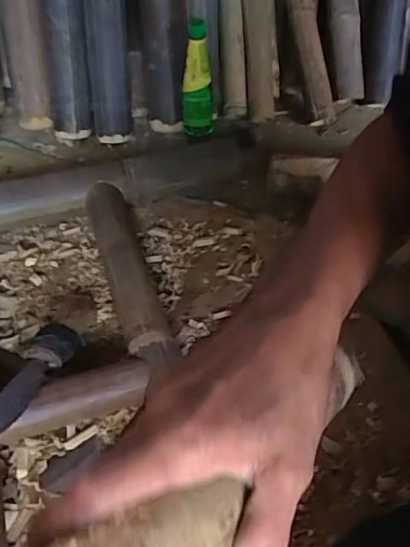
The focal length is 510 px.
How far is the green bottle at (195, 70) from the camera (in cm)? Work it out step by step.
Edge pixels: (195, 17), (198, 138)
Actual size ≈ 21.1 cm
Size in the image = √((198 − 195)² + (138 − 17)²) = 121 px
Distance = focal length × actual size ÷ size in the image = 510 × 21.1 ÷ 121 = 88.9 cm
